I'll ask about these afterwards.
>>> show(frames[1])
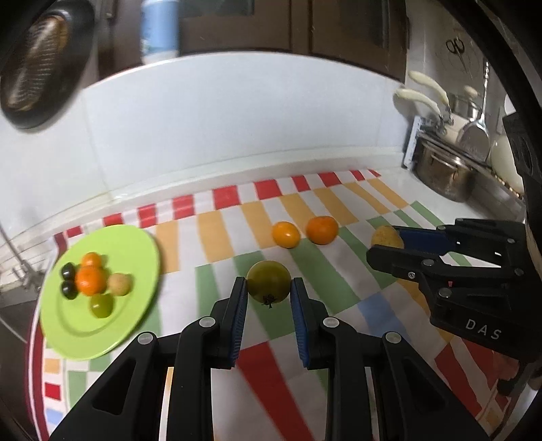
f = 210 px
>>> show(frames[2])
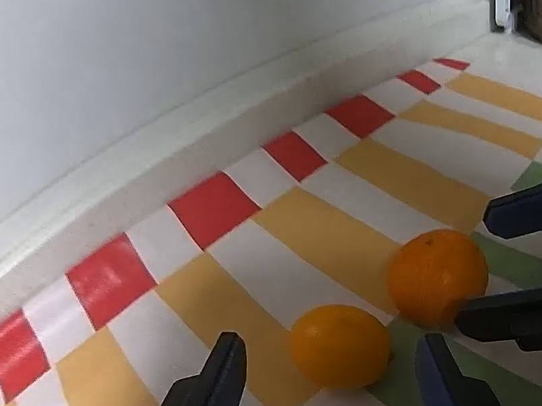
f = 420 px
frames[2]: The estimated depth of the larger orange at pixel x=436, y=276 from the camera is 15.1 cm.
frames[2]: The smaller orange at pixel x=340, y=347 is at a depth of 14.1 cm.
